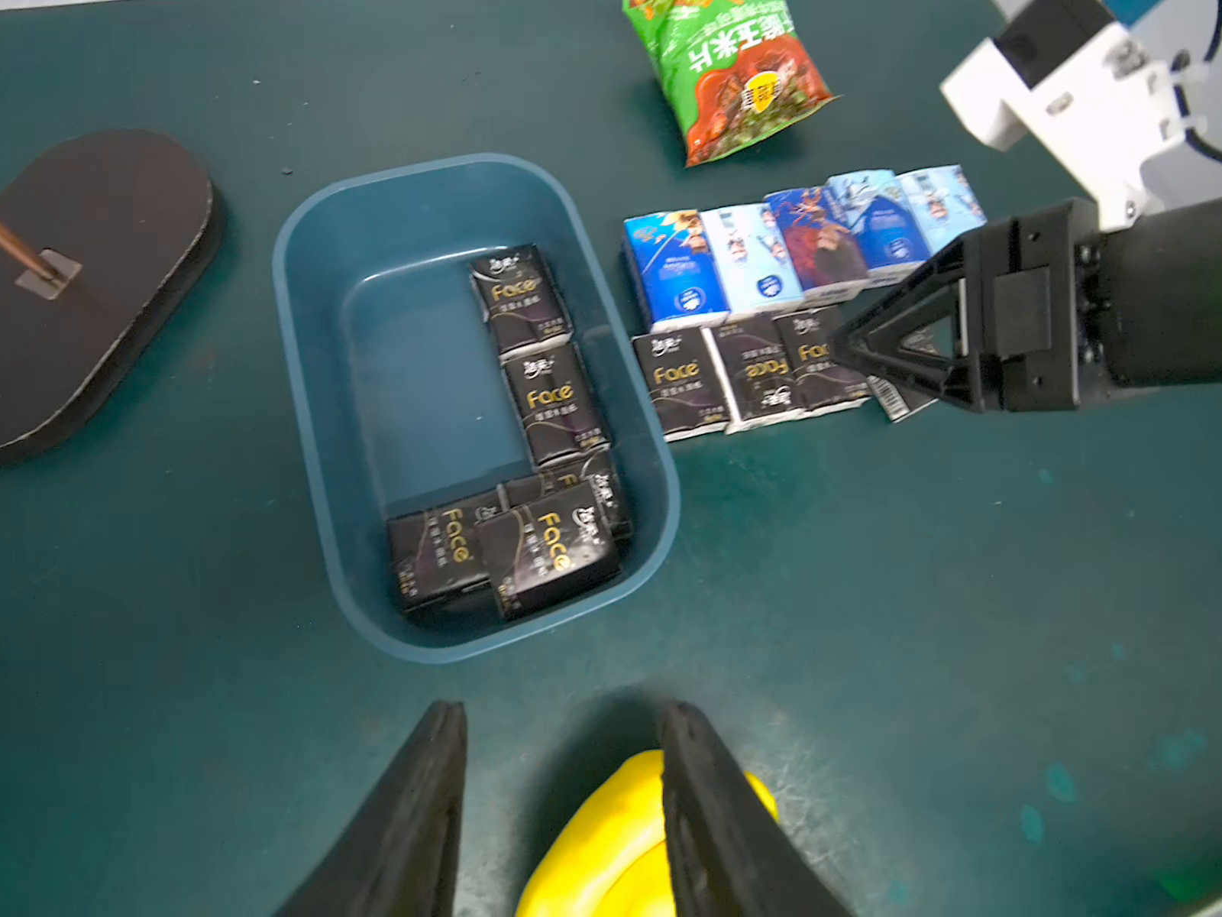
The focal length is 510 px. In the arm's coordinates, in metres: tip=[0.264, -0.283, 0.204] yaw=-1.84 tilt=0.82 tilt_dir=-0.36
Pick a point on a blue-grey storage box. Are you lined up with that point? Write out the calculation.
Blue-grey storage box: pixel (315, 398)
Where the gripper would land if lowered straight down: (531, 675)
Gap right in the image ≈ -0.109 m
Gap up in the image ≈ 0.121 m
Image right, in the arm's axes = (cos(yaw), sin(yaw)) = (cos(-1.84), sin(-1.84)) = (-0.266, -0.964)
Image up, in the arm's axes = (-sin(yaw), cos(yaw)) = (0.964, -0.266)
Move = gap right · image right + gap up · image up = -0.109 · (-0.266, -0.964) + 0.121 · (0.964, -0.266) = (0.146, 0.073) m
Target = tip + move = (0.264, -0.283) + (0.146, 0.073) = (0.410, -0.210) m
Length of the move = √(0.146² + 0.073²) = 0.163 m
Lined up (within 0.02 m)? 0.163 ≥ 0.02, so no
